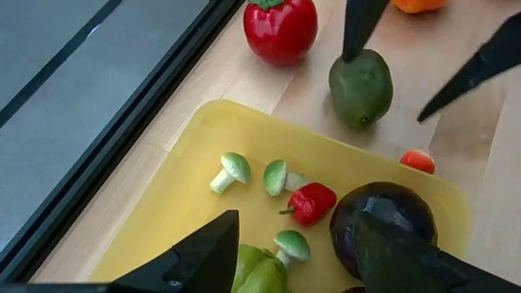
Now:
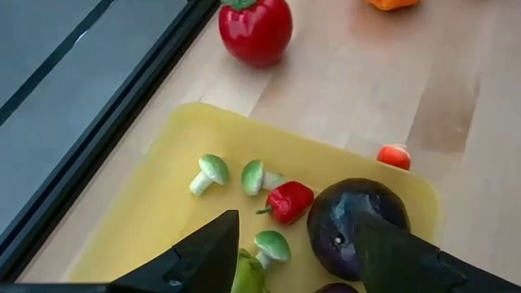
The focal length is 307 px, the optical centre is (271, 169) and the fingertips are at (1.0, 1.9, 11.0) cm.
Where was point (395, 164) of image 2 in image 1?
[420, 168]
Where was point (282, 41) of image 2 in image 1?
[307, 40]
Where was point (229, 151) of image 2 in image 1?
[252, 150]
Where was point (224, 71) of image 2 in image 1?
[247, 69]
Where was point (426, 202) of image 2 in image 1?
[450, 208]
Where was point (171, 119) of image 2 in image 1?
[194, 115]
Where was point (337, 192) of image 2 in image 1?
[361, 195]
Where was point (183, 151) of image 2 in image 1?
[206, 148]
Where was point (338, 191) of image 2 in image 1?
[362, 194]
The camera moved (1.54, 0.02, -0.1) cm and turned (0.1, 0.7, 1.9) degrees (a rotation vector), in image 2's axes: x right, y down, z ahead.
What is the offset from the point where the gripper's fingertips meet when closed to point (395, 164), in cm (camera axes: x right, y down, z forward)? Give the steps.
In image 1: (420, 168)
Lens distortion: small
With the camera's turn undone = (420, 168) rotated by (-0.1, -0.7, -1.9) degrees = (415, 164)
Disparity in x = 415 − 395 = 20 px
Pixels from centre = 415 − 271 = 144 px
Depth = (focal length × move right − pixels from centre × move ahead) ÷ disparity = (307 × 1.54 − 144 × (-0.1)) ÷ 20 = (472.78 − (-14.4)) ÷ 20 = 487.18 ÷ 20 = 24.4 cm
Right of the camera = (x − centre x) × depth ÷ focal length = (395 − 271) × 24.4 ÷ 307 = 9.9 cm
Down from the camera = (y − centre y) × depth ÷ focal length = (164 − 169) × 24.4 ÷ 307 = -0.4 cm
From the fingertips = (right, down, depth) − fingertips = (9.9, -0.4, 24.4) − (1.0, 1.9, 11.0) = (8.9, -2.3, 13.4) cm
If I closed now, would that point be between the fingertips? no
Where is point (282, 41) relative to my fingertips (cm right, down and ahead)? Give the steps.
In image 1: (307, 40)
Lens distortion: small
With the camera's turn undone = (307, 40) rotated by (-0.1, -0.7, -1.9) degrees = (299, 40)
Disparity in x = 299 − 282 = 17 px
Pixels from centre = 299 − 271 = 28 px
Depth = (focal length × move right − pixels from centre × move ahead) ÷ disparity = (307 × 1.54 − 28 × (-0.1)) ÷ 17 = (472.78 − (-2.8)) ÷ 17 = 475.58 ÷ 17 = 28.0 cm
Right of the camera = (x − centre x) × depth ÷ focal length = (282 − 271) × 28.0 ÷ 307 = 1.0 cm
Down from the camera = (y − centre y) × depth ÷ focal length = (41 − 169) × 28.0 ÷ 307 = -11.7 cm
From the fingertips = (right, down, depth) − fingertips = (1.0, -11.7, 28.0) − (1.0, 1.9, 11.0) = (0.0, -13.6, 17.0) cm
If I closed now, would that point be between the fingertips? no
